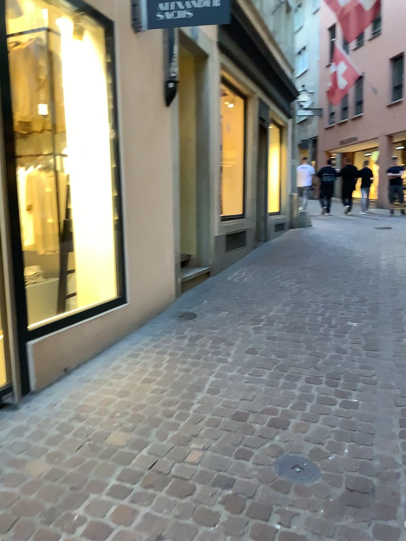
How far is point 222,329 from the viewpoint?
12.7 feet

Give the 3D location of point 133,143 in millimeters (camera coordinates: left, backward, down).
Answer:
(604, -3947, -1059)

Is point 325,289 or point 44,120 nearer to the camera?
point 44,120

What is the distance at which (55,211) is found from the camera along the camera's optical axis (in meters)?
4.27

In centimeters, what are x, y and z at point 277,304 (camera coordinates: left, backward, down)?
(-76, -454, 40)

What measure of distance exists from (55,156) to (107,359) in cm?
221

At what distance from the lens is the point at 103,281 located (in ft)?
12.3

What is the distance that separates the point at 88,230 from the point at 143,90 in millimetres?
1381

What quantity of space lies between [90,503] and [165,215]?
10.2 feet

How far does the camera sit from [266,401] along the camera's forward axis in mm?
2559

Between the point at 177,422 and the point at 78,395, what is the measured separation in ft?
2.27

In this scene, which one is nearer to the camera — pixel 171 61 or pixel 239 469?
pixel 239 469

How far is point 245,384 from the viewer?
2.78m

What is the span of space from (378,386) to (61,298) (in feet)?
8.53

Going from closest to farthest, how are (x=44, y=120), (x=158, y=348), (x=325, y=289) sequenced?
(x=158, y=348), (x=44, y=120), (x=325, y=289)

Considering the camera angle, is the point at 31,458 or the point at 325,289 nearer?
the point at 31,458

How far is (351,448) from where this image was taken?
2.10m

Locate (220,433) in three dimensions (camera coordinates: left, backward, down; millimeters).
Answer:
(-89, -2250, 843)

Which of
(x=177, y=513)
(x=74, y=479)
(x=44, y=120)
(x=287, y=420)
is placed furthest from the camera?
(x=44, y=120)

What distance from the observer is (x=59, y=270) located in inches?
151

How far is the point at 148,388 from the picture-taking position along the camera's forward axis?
2.77 metres

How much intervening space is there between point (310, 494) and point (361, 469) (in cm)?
30

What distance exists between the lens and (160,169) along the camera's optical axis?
4.34 m
